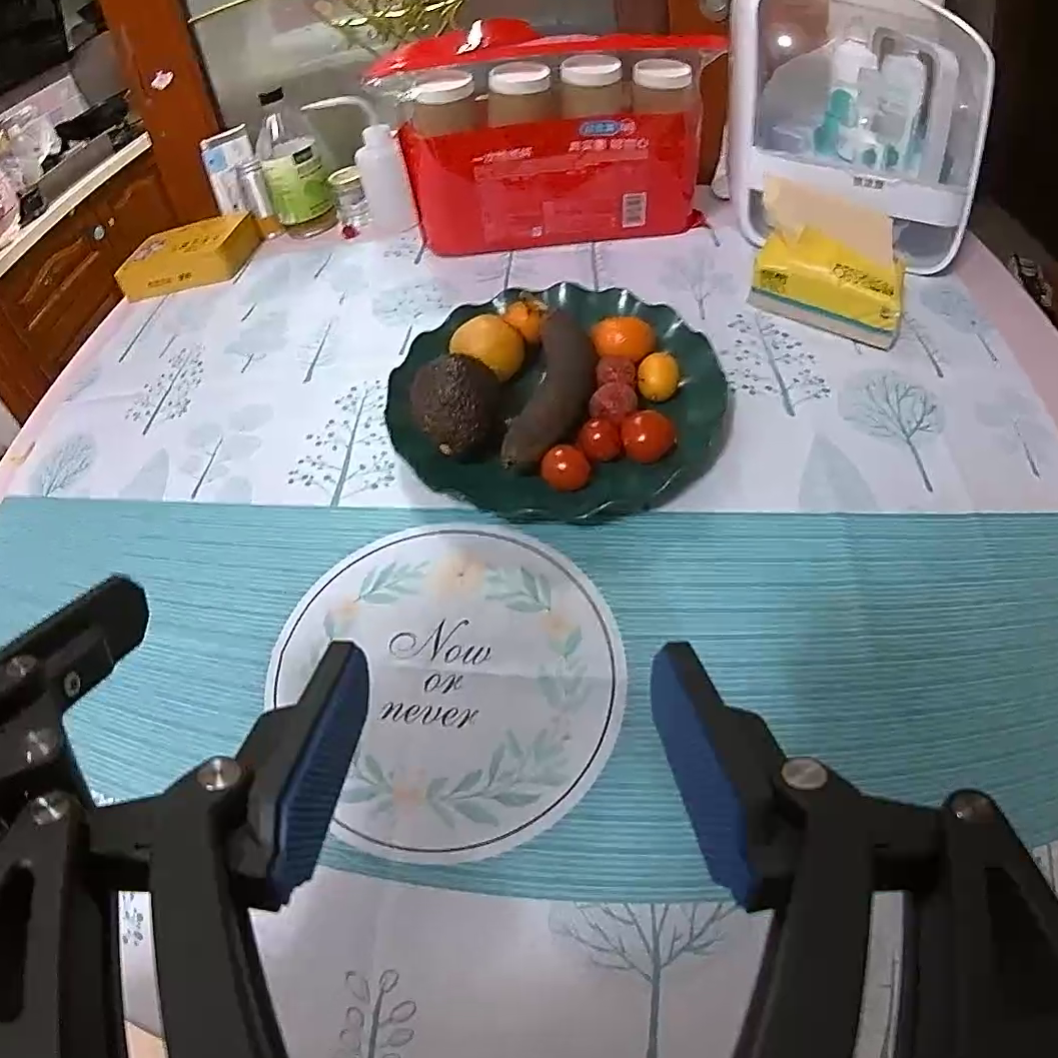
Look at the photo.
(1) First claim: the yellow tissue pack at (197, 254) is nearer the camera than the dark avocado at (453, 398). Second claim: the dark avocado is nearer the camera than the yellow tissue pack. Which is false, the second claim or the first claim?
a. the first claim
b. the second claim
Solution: a
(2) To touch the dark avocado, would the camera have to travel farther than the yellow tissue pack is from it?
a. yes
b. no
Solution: b
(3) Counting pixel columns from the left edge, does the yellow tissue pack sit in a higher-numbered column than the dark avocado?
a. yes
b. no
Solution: b
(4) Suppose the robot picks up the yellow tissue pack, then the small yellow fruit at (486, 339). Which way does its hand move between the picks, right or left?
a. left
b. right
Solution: b
